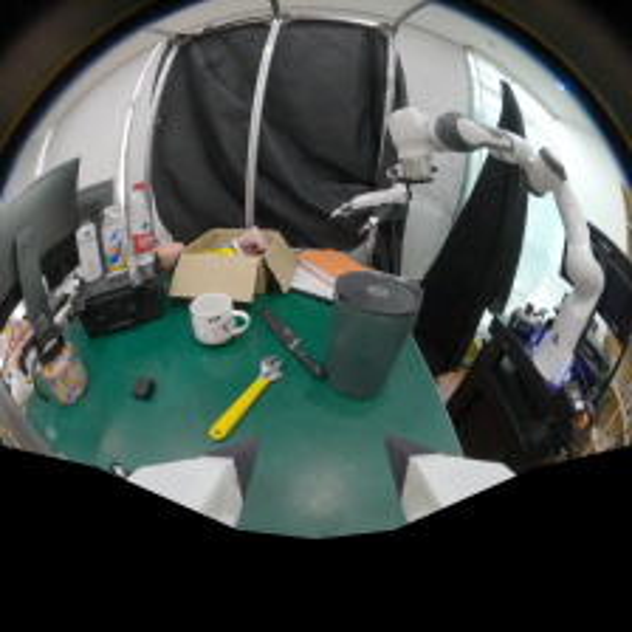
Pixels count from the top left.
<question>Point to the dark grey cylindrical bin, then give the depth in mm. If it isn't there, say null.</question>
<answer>column 373, row 334, 331 mm</answer>
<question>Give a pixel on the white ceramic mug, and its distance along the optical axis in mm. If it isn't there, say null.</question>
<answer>column 215, row 320, 442 mm</answer>
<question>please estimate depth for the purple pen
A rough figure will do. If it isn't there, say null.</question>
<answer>null</answer>
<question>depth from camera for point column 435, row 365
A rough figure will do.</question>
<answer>Approx. 1423 mm</answer>
